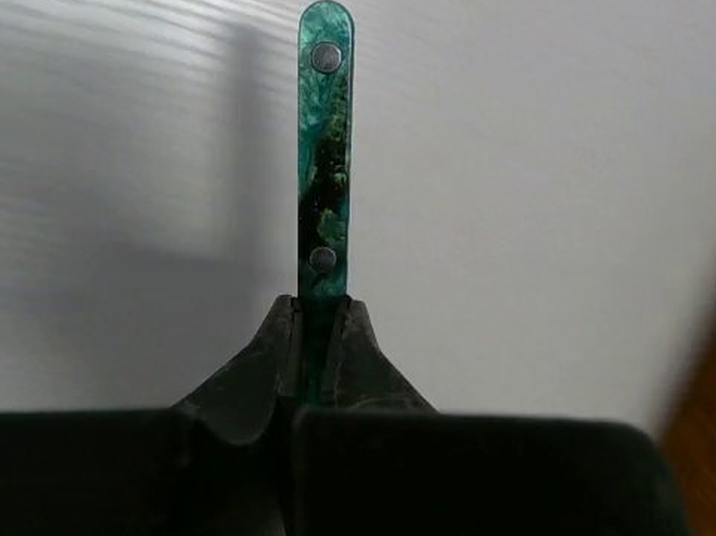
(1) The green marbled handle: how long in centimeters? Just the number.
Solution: 6.3
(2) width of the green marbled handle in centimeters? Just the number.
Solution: 1.1
